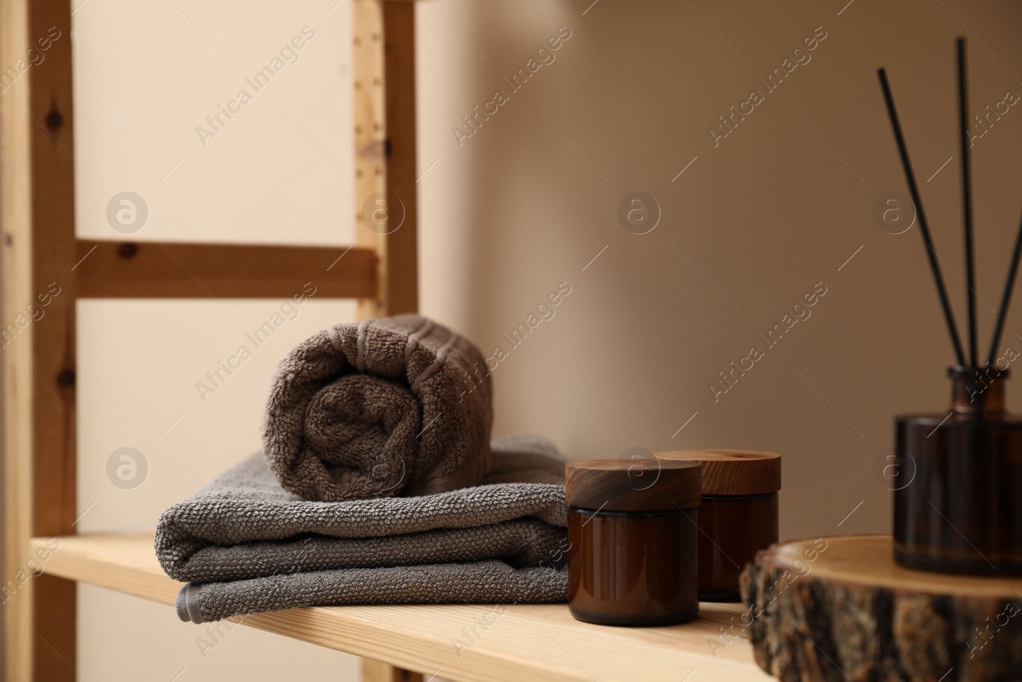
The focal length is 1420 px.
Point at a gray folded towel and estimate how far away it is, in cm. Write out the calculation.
Position in the image: (370, 540)
Opposite edges: (158, 555), (566, 525)
Size in pixels = sqrt((566 - 158)^2 + (555 - 525)^2) = 409 px
Real size: about 25.0 cm
Distance from the camera = focal length * real size / size in pixels = 1420 * 25.0 / 409 = 86.8 cm
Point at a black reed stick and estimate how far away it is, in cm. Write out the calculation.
Position in the image: (967, 197)
Opposite edges: (960, 38), (973, 366)
Size in pixels = sqrt((973 - 960)^2 + (366 - 38)^2) = 328 px
Real size: about 16.1 cm
Distance from the camera = focal length * real size / size in pixels = 1420 * 16.1 / 328 = 69.7 cm
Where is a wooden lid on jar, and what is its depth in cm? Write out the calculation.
Position in the image: (632, 485)
Opposite edges: (564, 484), (700, 486)
Size in pixels = sqrt((700 - 564)^2 + (486 - 484)^2) = 136 px
Real size: about 7.5 cm
Distance from the camera = focal length * real size / size in pixels = 1420 * 7.5 / 136 = 78.3 cm
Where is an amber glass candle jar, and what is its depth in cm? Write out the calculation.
Position in the image: (632, 541)
Opposite edges: (630, 461), (636, 625)
Size in pixels = sqrt((636 - 630)^2 + (625 - 461)^2) = 164 px
Real size: about 9.0 cm
Distance from the camera = focal length * real size / size in pixels = 1420 * 9.0 / 164 = 77.9 cm
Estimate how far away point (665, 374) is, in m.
1.149
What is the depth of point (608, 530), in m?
0.779
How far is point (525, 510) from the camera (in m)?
0.857
